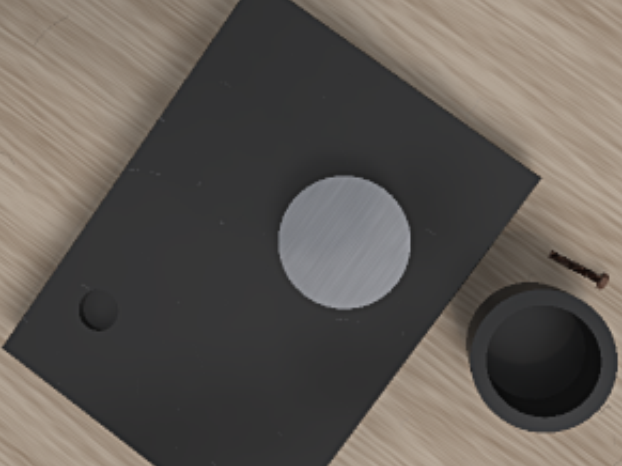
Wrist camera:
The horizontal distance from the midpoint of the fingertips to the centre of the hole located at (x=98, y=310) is 90 millimetres.
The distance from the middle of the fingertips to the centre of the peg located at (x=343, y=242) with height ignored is 46 millimetres.
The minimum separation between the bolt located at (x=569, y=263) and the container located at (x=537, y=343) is 6 millimetres.
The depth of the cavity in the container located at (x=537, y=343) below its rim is 20 millimetres.
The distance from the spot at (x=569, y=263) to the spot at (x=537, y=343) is 27 millimetres.
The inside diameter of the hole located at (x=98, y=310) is 13 millimetres.
